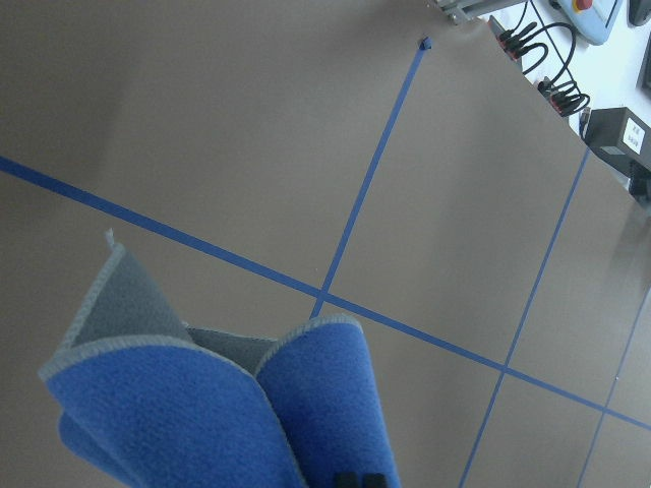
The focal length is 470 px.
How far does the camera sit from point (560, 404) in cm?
88.9

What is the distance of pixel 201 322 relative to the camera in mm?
469

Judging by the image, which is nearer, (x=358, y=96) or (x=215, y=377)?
(x=215, y=377)

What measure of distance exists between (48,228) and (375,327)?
378 mm

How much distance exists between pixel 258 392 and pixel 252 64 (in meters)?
0.38

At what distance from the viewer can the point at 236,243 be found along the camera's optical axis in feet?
1.56

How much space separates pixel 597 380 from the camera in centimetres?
95.8

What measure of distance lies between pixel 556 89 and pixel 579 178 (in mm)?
170

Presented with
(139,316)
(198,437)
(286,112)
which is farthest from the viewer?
(286,112)

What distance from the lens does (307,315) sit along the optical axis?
538mm

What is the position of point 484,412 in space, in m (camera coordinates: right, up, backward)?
(0.254, -0.265, -0.756)

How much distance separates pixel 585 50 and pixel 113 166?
0.92 metres

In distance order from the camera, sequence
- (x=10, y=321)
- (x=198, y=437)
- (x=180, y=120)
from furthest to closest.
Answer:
(x=180, y=120) → (x=10, y=321) → (x=198, y=437)

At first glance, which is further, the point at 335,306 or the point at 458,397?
the point at 458,397

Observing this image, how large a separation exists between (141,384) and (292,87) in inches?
16.19

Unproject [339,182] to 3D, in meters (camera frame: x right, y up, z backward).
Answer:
(0.015, 0.073, -0.534)

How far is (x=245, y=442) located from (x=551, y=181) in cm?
75.1

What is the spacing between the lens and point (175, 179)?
0.43m

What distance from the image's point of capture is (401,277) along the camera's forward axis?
2.000 feet

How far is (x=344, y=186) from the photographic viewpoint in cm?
53.9

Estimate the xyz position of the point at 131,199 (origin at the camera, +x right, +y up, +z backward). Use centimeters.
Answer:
(-17.0, 4.1, -41.5)

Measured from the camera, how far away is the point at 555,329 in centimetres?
83.9

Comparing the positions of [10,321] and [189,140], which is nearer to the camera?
[10,321]
